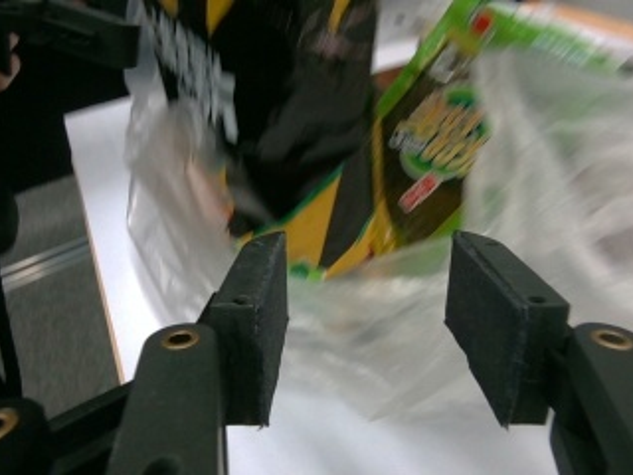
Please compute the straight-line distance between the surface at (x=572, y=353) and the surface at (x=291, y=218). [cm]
about 9.6 cm
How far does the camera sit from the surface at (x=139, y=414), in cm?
about 5.4 cm
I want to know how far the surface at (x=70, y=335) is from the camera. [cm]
about 104.8 cm
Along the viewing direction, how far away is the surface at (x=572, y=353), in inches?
about 2.6 in
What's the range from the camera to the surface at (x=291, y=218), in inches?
about 5.7 in
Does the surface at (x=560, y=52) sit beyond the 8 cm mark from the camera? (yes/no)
yes
